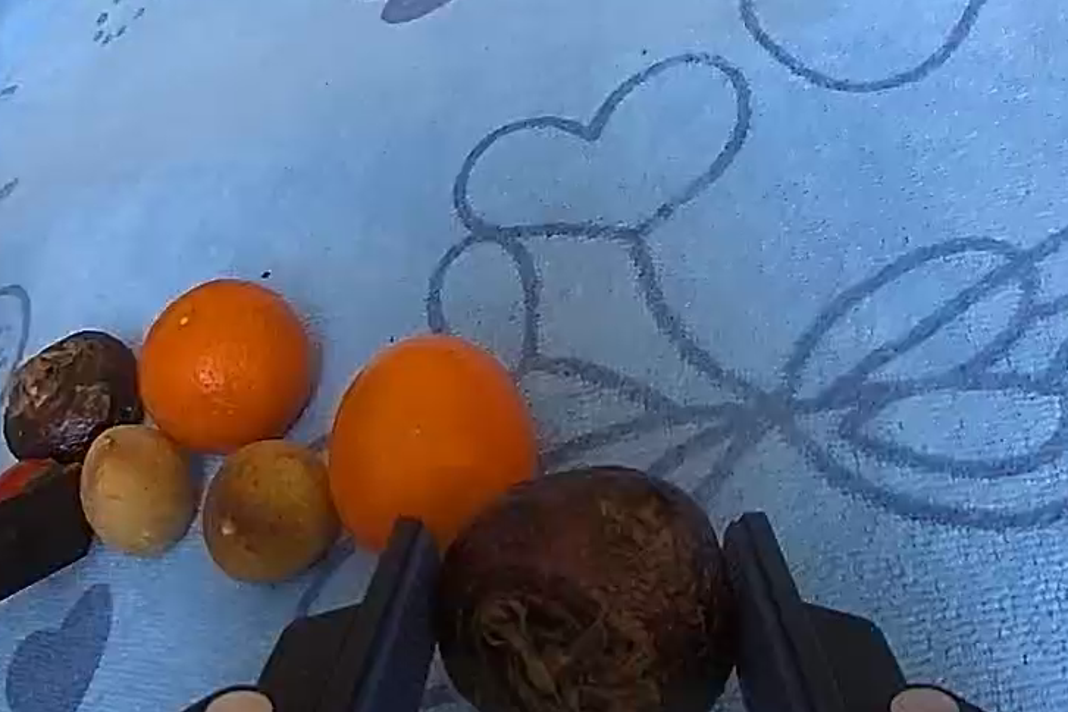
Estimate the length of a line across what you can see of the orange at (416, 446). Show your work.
True size ≈ 3.8 cm
Edges: (338, 514), (506, 370)
Size in the image = sqrt((506 - 338)^2 + (514 - 370)^2) = 221 px
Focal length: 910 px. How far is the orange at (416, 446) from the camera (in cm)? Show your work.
Distance = focal length * true size / size in the image = 910 * 3.8 / 221 = 15.6 cm
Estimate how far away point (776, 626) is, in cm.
9.1
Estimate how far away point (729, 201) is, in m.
0.196
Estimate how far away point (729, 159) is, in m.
0.205
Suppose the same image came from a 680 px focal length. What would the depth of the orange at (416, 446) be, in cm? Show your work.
Distance = focal length * true size / size in the image = 680 * 3.8 / 221 = 11.7 cm
